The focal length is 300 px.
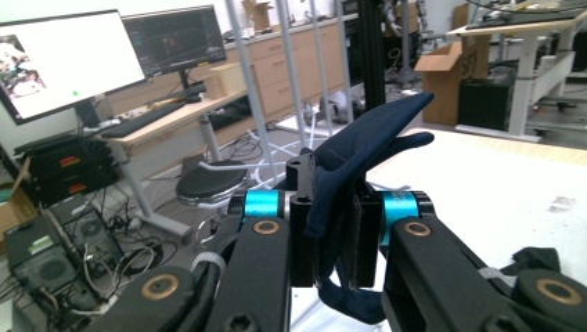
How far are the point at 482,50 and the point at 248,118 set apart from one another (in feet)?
6.506

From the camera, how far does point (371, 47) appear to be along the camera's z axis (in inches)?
55.10

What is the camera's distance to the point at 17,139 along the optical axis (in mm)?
2225

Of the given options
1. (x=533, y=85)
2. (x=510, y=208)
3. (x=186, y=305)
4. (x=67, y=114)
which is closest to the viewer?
(x=186, y=305)

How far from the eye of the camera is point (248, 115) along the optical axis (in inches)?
114.86

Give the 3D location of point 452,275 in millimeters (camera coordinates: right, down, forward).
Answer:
(30, 21, 57)

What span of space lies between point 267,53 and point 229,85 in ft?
4.589

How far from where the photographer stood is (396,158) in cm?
67.0

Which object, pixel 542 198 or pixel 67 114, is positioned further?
pixel 67 114

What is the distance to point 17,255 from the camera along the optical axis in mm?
1120

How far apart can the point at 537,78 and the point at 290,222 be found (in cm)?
228.5

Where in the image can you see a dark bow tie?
(360,148)

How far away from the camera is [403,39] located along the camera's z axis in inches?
132.35

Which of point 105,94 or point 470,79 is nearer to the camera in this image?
point 105,94

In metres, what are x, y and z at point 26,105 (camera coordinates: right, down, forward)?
(-1.066, -0.235, 1.193)

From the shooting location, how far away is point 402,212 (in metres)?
0.084

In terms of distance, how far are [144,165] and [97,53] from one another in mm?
617

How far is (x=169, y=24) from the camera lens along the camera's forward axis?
1.640 m
